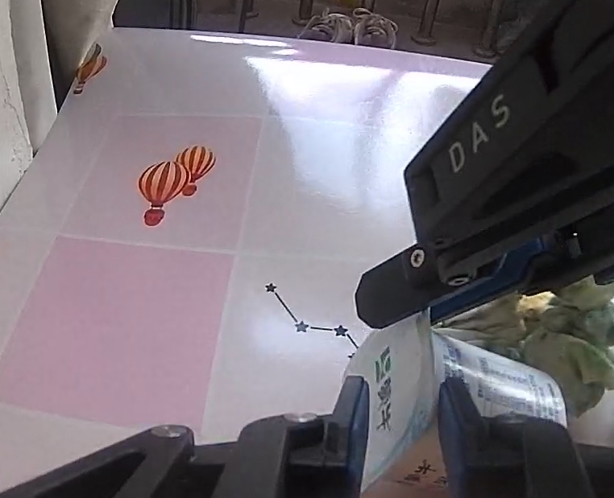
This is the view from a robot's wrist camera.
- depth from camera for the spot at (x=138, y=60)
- Around 39.8 centimetres.
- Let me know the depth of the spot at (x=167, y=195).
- 30.8 centimetres from the camera.
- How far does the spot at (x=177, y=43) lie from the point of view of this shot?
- Roughly 41.8 centimetres from the viewpoint.
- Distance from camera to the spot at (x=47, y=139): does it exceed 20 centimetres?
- yes
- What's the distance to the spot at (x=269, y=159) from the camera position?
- 33.2 centimetres.
